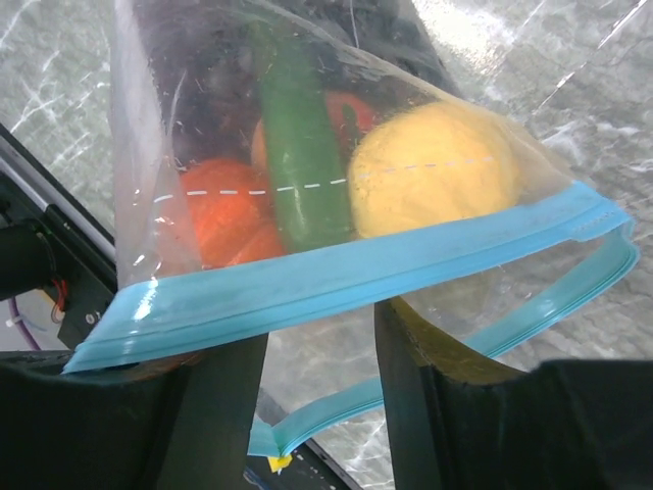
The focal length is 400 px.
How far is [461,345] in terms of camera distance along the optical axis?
0.288 feet

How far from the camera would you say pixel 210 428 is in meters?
0.083

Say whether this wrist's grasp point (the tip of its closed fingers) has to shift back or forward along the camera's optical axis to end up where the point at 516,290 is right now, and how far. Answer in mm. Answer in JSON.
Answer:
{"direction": "forward", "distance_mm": 97}

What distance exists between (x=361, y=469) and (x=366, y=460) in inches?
0.43

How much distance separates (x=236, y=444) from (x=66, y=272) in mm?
359

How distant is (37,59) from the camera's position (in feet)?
1.098

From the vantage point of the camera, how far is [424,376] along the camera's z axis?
68mm

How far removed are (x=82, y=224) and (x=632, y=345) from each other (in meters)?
0.436

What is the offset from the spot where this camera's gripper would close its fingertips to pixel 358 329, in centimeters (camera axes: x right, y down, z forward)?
(2.3, 4.5, 14.6)

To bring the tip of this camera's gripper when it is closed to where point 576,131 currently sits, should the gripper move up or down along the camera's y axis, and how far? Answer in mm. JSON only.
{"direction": "up", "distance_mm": 78}

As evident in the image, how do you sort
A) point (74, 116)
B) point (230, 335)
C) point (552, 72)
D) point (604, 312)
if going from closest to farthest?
point (230, 335)
point (552, 72)
point (604, 312)
point (74, 116)

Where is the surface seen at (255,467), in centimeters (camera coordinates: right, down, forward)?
(-7.3, 20.9, 37.0)

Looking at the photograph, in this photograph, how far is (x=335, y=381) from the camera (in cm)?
31.6

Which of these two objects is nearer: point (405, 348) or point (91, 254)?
point (405, 348)

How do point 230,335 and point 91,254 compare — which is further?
point 91,254

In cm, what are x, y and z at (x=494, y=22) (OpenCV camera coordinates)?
(8.5, -11.7, 21.2)

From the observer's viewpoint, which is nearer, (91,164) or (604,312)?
(604,312)

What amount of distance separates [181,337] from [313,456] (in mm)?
310

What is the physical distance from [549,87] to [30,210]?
441mm

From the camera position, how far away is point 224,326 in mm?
93

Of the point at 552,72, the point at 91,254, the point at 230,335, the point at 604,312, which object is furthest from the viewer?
the point at 91,254

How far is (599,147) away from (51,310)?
1.610ft

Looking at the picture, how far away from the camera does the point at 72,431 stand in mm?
45

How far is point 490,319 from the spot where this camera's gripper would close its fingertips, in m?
0.154

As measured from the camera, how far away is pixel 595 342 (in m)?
0.238

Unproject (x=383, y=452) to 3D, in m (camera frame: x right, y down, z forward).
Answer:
(0.039, 0.168, 0.318)

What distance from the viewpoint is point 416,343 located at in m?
0.088
